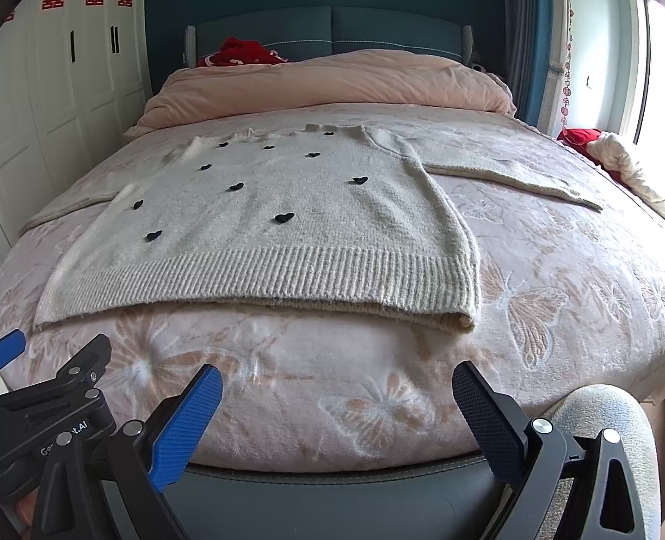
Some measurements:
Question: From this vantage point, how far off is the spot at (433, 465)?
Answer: 13.6 centimetres

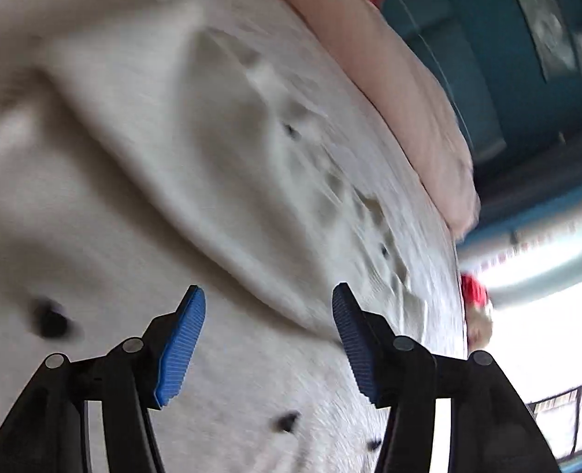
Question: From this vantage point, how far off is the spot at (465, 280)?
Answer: 182.7 centimetres

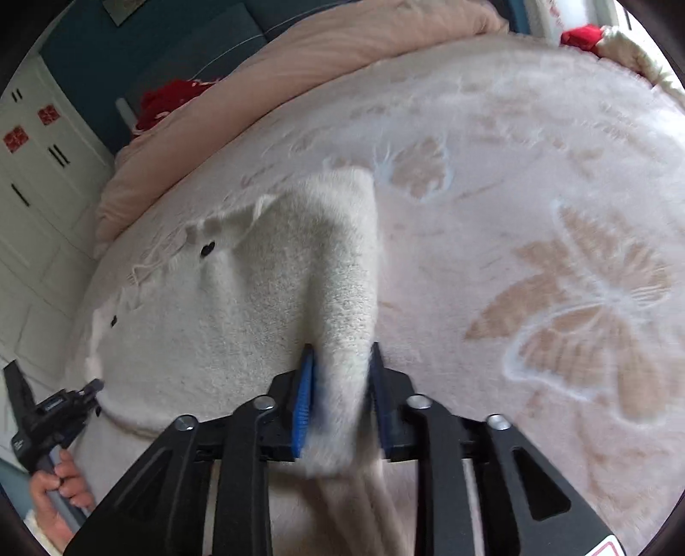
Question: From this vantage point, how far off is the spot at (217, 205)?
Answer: 32.4 centimetres

